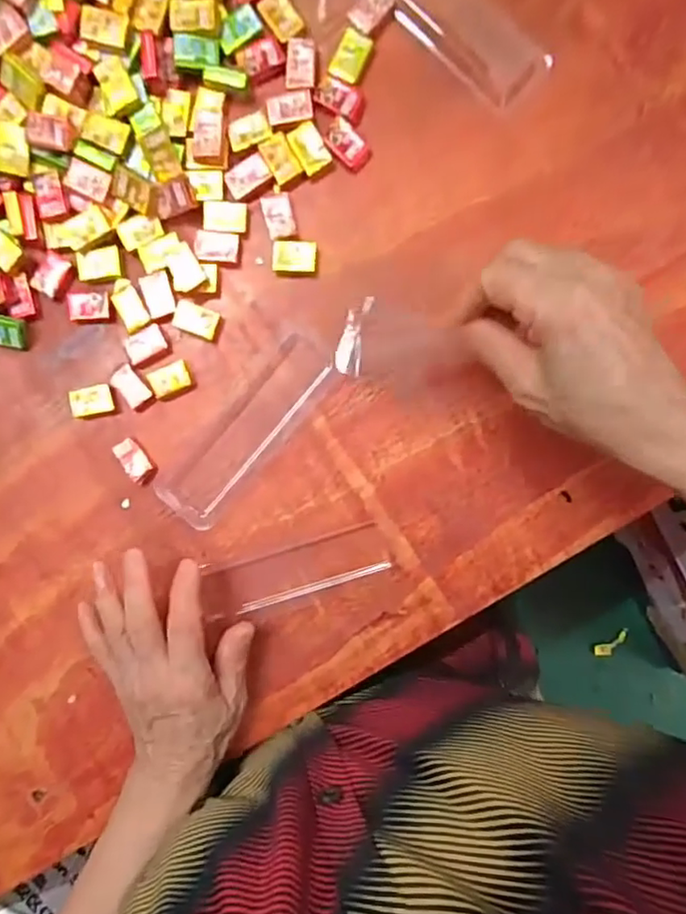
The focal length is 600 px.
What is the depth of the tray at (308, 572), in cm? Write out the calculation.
Edge pixels: (203, 601), (388, 548)
Real size ≈ 12.4 cm
Apparent size = sqrt((388 - 203)^2 + (601 - 548)^2) = 192 px
Distance = focal length * real size / apparent size = 600 * 12.4 / 192 = 38.8 cm
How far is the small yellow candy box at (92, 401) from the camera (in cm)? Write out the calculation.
Edge pixels: (69, 407), (113, 396)
Real size ≈ 2.8 cm
Apparent size = sqrt((113 - 69)^2 + (407 - 396)^2) = 45 px
Distance = focal length * real size / apparent size = 600 * 2.8 / 45 = 37.3 cm
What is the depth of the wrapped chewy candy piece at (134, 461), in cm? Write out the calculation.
Edge pixels: (120, 441), (147, 481)
Real size ≈ 3.0 cm
Apparent size = sqrt((147 - 120)^2 + (481 - 441)^2) = 48 px
Distance = focal length * real size / apparent size = 600 * 3.0 / 48 = 37.5 cm
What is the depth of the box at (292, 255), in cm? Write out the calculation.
Edge pixels: (271, 257), (317, 257)
Real size ≈ 2.7 cm
Apparent size = 317 - 271 = 46 px
Distance = focal length * real size / apparent size = 600 * 2.7 / 46 = 35.2 cm
